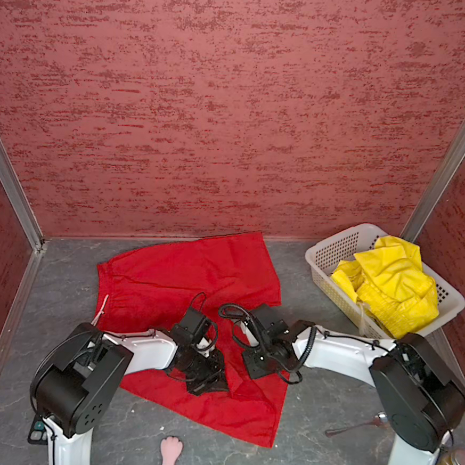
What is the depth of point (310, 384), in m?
0.934
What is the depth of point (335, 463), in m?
0.821
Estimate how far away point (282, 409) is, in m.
0.890
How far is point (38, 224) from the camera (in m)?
1.227
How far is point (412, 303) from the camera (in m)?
0.927
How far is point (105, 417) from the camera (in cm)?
87.3
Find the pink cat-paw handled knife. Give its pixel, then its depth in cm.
(171, 448), 81.3 cm
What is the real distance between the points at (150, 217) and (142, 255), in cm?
13.7
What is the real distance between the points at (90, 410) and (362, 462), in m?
0.622
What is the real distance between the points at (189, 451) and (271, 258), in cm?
61.5
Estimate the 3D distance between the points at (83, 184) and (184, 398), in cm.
66.5
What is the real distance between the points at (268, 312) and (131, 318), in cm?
39.4
